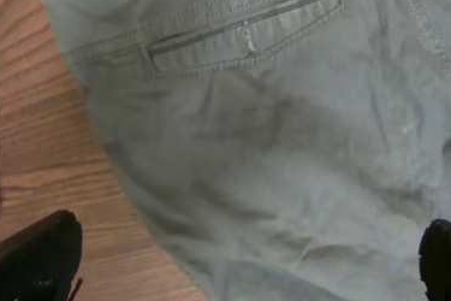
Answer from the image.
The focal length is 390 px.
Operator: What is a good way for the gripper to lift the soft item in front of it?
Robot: Pinch a fold of the fabric firmly and lift it slowly so it doesn't slip or drag.
Operator: Which direction and how far sideways to align the fingertips with the back pocket at (243, 31)? [centimetres]
Robot: 0.7 centimetres left
Operator: How far is the back pocket at (243, 31) in front of your fingers, counting only the gripper's forward direction? [centimetres]
Robot: ~19.2 centimetres
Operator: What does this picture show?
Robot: A grayish-green pair of pants with a stitched pocket lies on a brown wood-grain surface, with dark gripper tips at the lower corners.
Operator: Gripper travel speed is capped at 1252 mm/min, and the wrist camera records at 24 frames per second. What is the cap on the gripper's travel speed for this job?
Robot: The gripper's travel speed is capped at 1252 mm/min.
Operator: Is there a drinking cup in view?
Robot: No, there isn't one.
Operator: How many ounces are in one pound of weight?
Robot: There are 16 ounces in one pound.
